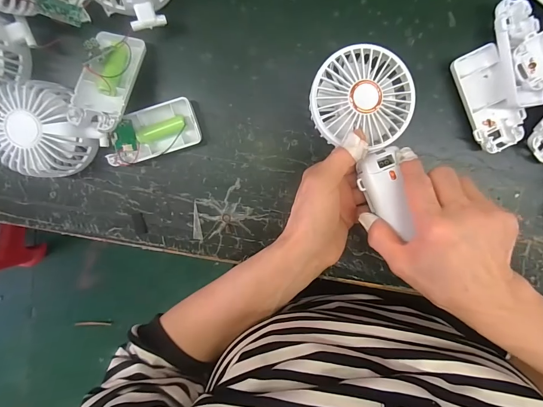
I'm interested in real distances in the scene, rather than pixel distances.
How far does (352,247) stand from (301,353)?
13.6 centimetres

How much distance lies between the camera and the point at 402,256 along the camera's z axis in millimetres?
244

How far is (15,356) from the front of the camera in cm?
131.2

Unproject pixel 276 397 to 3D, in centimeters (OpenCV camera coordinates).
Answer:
(0.4, 12.3, 20.3)

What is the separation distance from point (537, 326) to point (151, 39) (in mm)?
397

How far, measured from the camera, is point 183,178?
33.1 centimetres

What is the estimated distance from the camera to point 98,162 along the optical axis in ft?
1.09

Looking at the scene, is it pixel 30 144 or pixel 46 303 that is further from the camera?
pixel 46 303

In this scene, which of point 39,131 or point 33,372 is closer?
point 39,131

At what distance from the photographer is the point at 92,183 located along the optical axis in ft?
1.11

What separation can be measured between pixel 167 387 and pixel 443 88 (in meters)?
0.36

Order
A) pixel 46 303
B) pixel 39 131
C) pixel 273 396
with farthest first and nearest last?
pixel 46 303, pixel 39 131, pixel 273 396

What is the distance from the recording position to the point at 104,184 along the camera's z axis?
0.34 m

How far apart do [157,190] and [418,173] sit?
9.78 inches

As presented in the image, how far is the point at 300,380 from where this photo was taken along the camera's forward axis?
0.21 m

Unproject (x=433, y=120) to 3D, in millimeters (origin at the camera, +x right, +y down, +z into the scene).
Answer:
(159, -81, 306)

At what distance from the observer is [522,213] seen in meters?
0.32

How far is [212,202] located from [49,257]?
114.2cm

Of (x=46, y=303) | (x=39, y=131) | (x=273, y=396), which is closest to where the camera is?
(x=273, y=396)

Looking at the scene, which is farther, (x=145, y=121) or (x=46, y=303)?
(x=46, y=303)

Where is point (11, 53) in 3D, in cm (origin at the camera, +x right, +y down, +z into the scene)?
(-23.4, -13.7, 30.0)

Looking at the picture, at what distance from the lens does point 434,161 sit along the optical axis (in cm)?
31.3

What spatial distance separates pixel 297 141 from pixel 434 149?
0.14m
